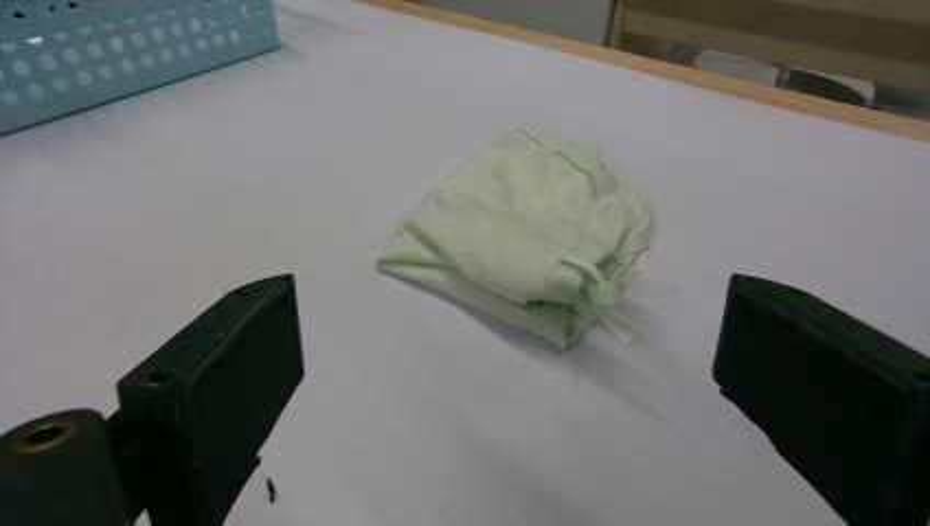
- To pick up the pale green stitched cloth, how wide is it across in inches?
- Just about 4.1 in.
- Tell me which of the strap near 599,296 and the light blue perforated plastic basket is more distant from the lens.
- The light blue perforated plastic basket is farther.
